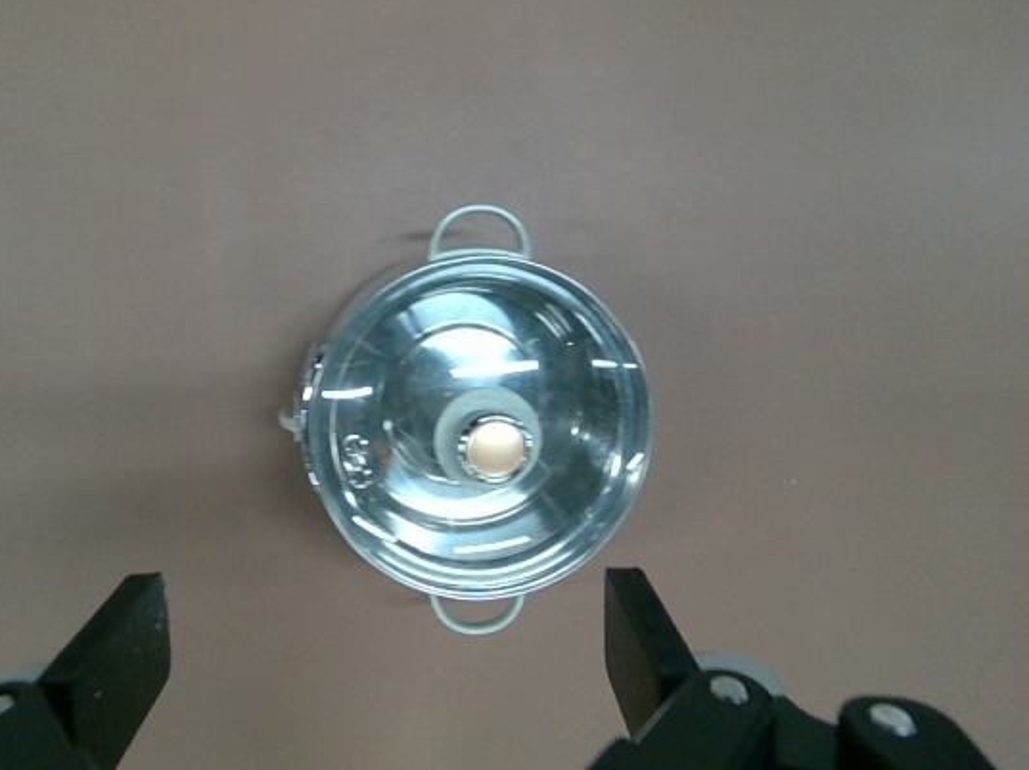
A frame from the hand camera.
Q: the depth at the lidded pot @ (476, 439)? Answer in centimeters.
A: Approximately 47.2 centimeters.
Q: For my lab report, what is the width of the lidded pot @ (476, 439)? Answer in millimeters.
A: Close to 246 millimeters.
